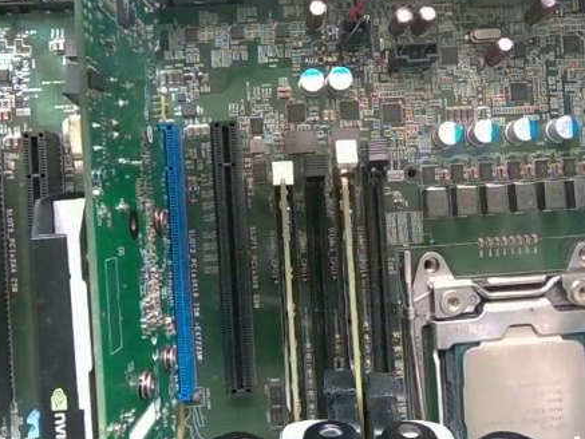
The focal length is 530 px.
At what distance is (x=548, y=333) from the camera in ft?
0.584

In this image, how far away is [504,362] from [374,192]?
7.3 centimetres

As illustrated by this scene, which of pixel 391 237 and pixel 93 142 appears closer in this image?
pixel 93 142

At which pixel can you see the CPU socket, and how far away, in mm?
[522, 378], 178 mm

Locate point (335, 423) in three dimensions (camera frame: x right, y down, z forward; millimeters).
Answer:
(10, 46, 121)

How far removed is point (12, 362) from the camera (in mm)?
185

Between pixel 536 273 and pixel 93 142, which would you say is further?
pixel 536 273

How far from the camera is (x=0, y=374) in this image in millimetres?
183

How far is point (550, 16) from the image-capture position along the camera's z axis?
18.1cm

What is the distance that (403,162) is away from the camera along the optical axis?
0.183 metres

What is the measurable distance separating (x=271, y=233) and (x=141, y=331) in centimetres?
5.9

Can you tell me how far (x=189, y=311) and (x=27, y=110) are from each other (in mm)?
88

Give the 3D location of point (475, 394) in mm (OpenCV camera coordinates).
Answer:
(62, 59, 178)

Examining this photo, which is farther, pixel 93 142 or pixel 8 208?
pixel 8 208

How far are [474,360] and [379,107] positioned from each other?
92mm

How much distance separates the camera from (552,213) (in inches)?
7.18

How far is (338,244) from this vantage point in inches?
7.06

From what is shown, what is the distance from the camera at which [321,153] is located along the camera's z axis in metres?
0.181
